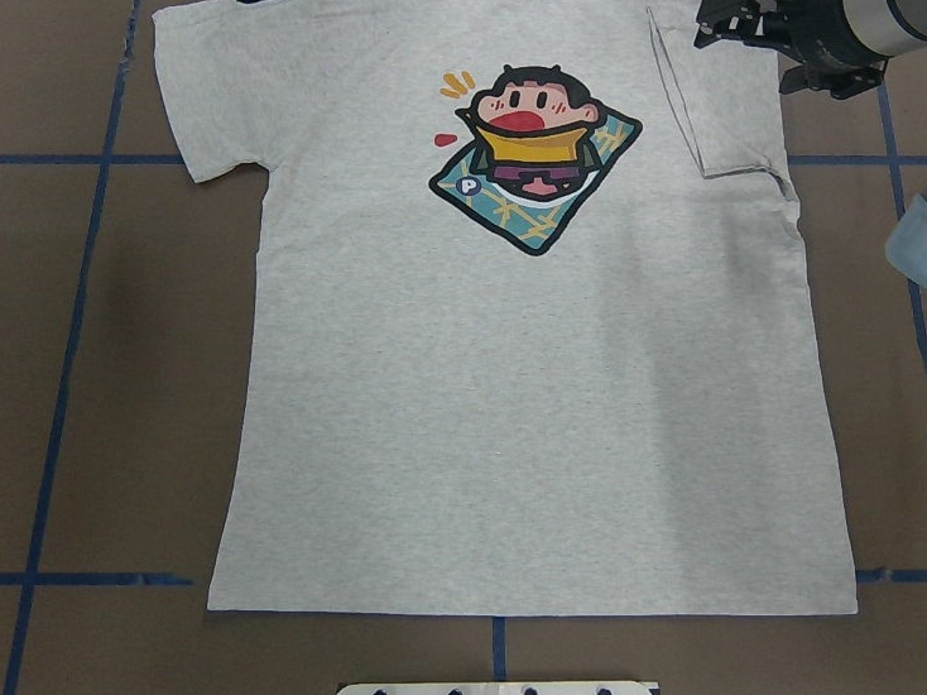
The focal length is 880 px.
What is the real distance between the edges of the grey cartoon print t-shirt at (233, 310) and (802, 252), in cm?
55.1
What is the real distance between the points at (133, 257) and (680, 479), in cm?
55.9
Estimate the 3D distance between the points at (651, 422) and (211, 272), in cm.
44.3
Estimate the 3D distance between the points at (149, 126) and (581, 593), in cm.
62.4
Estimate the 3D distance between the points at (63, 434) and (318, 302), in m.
0.252
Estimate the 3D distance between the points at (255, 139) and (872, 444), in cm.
66.1
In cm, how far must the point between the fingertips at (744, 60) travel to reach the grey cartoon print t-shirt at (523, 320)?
30.8
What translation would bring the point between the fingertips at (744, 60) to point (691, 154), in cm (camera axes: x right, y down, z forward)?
-2.3, 6.7, 12.5
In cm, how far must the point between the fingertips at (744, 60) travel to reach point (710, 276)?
20.7
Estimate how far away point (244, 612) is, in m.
0.743
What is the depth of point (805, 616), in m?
0.746
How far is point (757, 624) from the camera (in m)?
0.743
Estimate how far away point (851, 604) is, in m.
0.743
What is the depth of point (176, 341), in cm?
82.6
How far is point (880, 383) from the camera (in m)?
0.822
